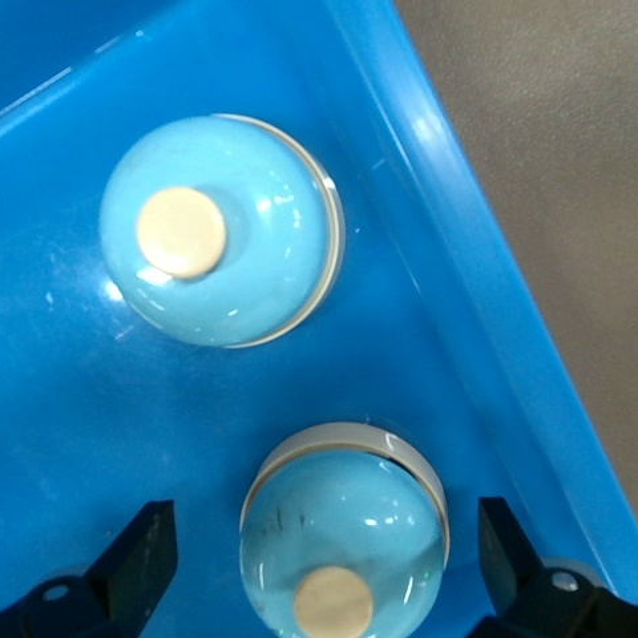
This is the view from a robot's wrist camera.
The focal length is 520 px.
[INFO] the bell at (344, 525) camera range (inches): 5.1
